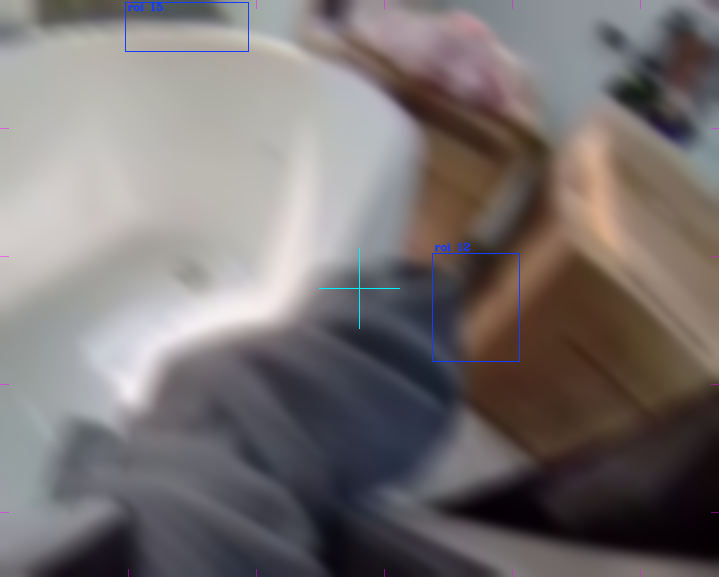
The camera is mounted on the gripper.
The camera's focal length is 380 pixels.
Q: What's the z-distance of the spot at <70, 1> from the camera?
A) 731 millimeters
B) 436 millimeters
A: A)
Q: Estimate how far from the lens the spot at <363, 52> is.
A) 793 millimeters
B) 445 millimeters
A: A)
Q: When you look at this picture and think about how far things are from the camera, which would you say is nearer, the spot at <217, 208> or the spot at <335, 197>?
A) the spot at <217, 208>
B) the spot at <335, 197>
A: B)
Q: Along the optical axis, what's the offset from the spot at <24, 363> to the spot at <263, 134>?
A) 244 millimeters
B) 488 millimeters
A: A)
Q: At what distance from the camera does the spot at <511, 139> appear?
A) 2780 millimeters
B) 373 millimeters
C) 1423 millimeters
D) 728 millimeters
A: D)
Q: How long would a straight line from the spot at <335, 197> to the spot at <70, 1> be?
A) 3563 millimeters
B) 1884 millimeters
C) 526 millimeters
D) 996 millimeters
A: D)
